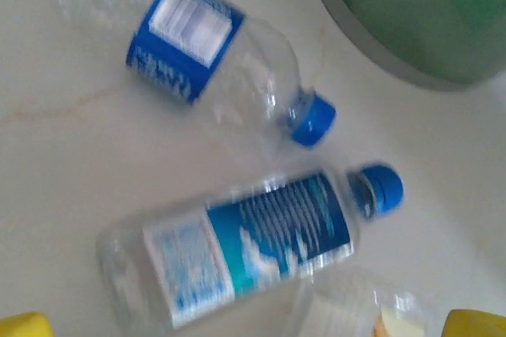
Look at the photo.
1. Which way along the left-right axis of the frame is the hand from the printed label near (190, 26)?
Right.
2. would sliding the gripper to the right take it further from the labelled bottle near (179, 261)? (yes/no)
Yes.
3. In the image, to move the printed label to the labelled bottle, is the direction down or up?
Down.
